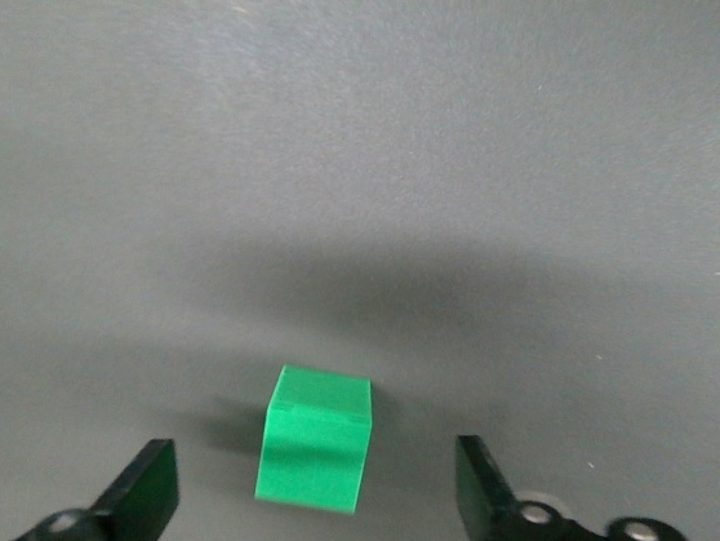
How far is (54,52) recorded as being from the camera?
0.546ft

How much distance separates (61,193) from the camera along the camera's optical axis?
17.6 cm

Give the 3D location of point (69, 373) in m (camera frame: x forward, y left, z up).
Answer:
(0.189, 0.113, -0.040)

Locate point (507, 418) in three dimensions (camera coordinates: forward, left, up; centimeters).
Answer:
(19.5, -5.8, -5.8)

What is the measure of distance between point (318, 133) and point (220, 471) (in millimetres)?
138

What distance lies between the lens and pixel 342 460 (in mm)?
162

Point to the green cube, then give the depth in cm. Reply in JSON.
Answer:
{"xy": [312, 438], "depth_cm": 16.0}

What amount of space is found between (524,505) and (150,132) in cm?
16.1

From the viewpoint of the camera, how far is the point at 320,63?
169 mm

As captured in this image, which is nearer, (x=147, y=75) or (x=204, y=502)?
(x=147, y=75)

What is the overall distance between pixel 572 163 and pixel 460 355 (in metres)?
0.080

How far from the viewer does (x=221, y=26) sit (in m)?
0.166

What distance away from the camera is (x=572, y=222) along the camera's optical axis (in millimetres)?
180

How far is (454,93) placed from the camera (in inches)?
6.73

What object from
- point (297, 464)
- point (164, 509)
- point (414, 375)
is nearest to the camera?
point (164, 509)

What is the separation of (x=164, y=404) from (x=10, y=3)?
0.487 feet

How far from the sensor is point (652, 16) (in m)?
0.167

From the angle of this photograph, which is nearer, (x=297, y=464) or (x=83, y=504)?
(x=297, y=464)
